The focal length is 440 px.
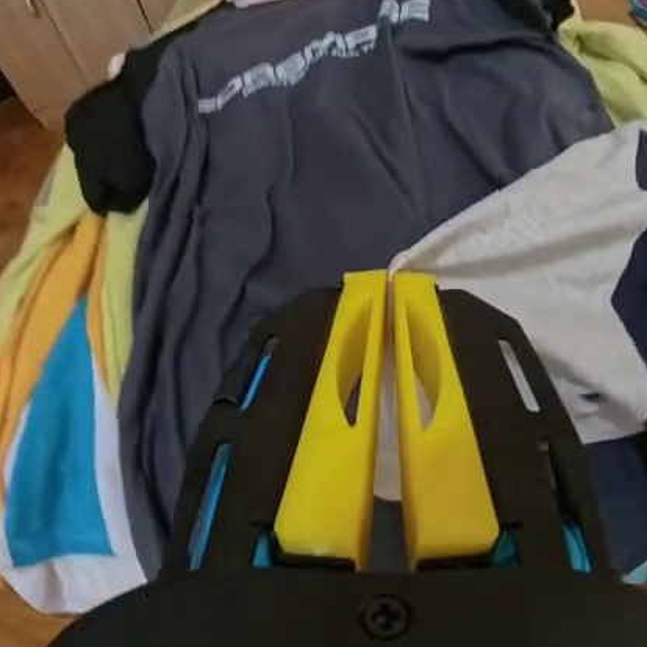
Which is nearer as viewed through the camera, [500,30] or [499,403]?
[499,403]

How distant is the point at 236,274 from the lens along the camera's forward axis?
1.068ft

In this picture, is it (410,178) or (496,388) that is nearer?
(496,388)

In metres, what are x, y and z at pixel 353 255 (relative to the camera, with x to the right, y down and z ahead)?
(0.021, -0.047, 0.301)

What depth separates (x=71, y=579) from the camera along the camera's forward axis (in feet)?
1.031

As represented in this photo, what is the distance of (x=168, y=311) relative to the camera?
0.328 meters

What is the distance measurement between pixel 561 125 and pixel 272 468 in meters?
0.365

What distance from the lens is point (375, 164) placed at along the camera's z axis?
325 millimetres

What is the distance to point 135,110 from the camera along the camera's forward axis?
1.394 ft

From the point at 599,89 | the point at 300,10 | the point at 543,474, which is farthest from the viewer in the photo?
the point at 300,10

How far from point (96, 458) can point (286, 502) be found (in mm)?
314

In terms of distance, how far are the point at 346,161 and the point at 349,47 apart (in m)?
0.170

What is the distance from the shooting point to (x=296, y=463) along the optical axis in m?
0.077

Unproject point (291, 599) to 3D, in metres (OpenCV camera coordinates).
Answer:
(-0.006, 0.037, 0.054)

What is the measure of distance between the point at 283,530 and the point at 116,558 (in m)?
0.326

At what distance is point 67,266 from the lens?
1.306 feet

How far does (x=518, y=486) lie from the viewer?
0.067 meters

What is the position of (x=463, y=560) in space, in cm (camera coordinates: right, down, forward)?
(2.1, 3.8, 6.2)

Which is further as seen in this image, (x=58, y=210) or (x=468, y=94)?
(x=58, y=210)

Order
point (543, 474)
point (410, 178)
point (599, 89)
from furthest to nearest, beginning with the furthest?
point (599, 89), point (410, 178), point (543, 474)

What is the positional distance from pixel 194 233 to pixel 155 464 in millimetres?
179

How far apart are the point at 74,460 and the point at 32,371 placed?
0.086 m

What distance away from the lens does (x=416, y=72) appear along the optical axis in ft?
1.172
